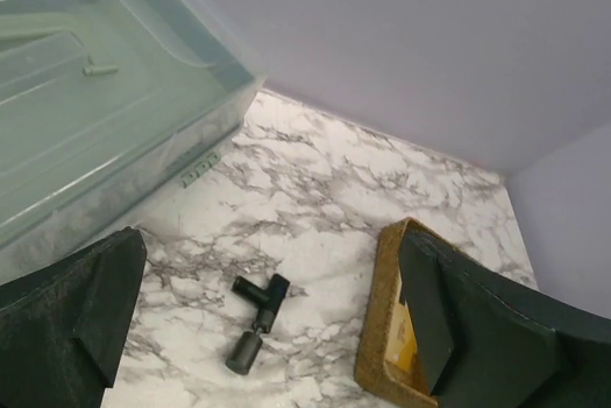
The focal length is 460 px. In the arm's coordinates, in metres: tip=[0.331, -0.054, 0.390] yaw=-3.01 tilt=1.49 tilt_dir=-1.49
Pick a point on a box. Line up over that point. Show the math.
Box: pixel (90, 120)
Going straight down, the gripper lands at: (71, 404)
Offset right in the image ~ -0.061 m (as if seen from straight overhead; perspective puts the point's pixel right of the landing spot)
Offset up in the image ~ 0.149 m
Image right, in the arm's axes = (cos(yaw), sin(yaw)) = (cos(-3.01), sin(-3.01)) = (-0.991, -0.131)
Image up, in the arm's axes = (-sin(yaw), cos(yaw)) = (0.131, -0.991)
Move = offset right * image right + offset up * image up = -0.061 * (-0.991, -0.131) + 0.149 * (0.131, -0.991) = (0.080, -0.140) m
Goal = tip + move = (0.331, -0.054) + (0.080, -0.140) = (0.411, -0.194) m
Length of the move = sqrt(0.080**2 + (-0.140)**2) = 0.161 m
Lined up before moving (within 0.02 m)? 0.161 >= 0.02, so no
